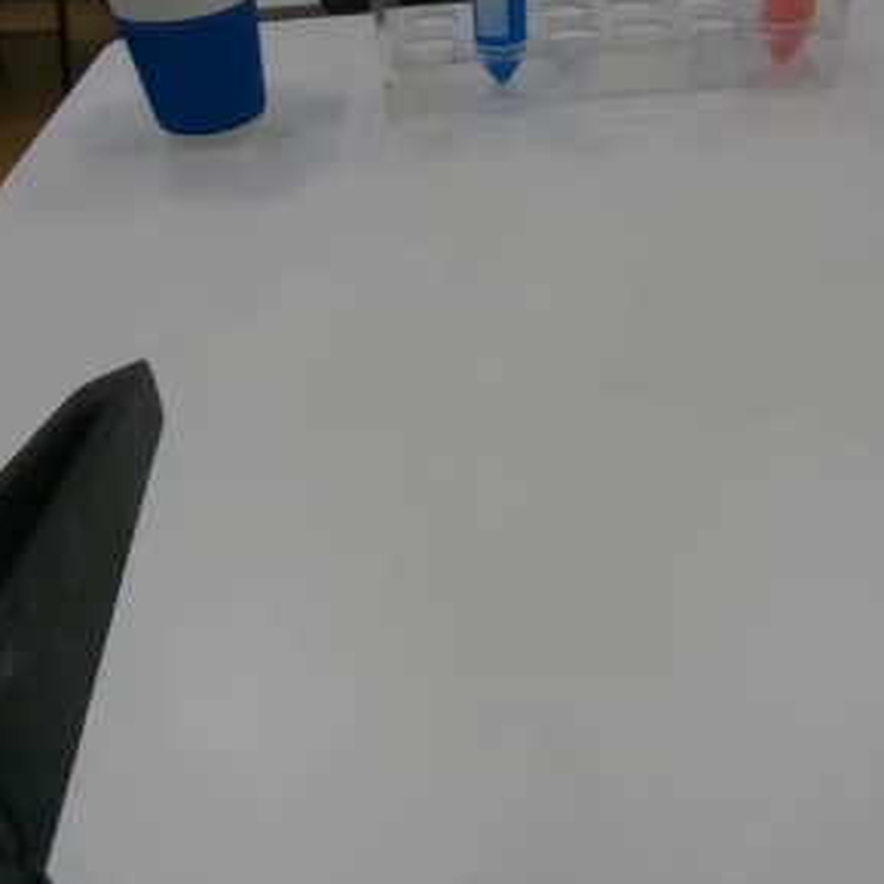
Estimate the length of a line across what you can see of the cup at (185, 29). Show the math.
True size ~ 6.3 cm
Opposite edges: (123, 35), (254, 24)
Apparent size = sqrt((254 - 123)**2 + (35 - 24)**2) = 131 px
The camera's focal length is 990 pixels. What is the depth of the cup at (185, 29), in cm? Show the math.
Depth = focal length * true size / apparent size = 990 * 6.3 / 131 = 47.6 cm
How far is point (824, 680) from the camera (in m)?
0.255
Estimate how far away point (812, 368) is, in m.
0.347
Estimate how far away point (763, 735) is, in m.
0.246
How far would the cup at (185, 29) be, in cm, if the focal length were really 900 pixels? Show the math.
Depth = focal length * true size / apparent size = 900 * 6.3 / 131 = 43.3 cm
